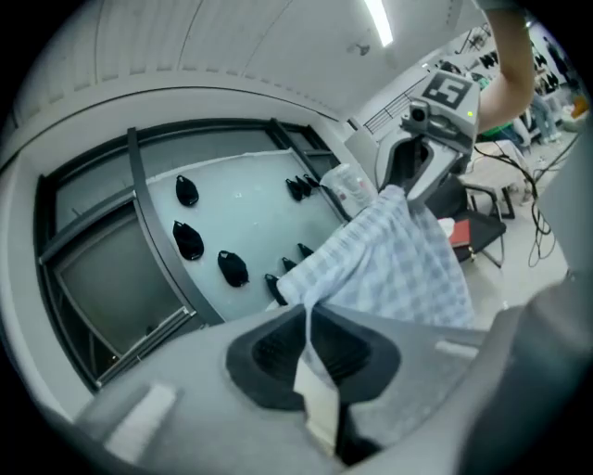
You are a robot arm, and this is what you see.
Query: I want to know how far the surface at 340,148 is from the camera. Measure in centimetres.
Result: 219.9 cm
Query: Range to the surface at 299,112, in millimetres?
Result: 1822 mm
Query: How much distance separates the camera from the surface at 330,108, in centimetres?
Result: 239.7 cm
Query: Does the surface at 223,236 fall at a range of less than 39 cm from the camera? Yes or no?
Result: No
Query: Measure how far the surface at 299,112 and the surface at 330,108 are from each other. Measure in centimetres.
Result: 116.9 cm
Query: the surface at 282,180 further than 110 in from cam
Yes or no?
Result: No
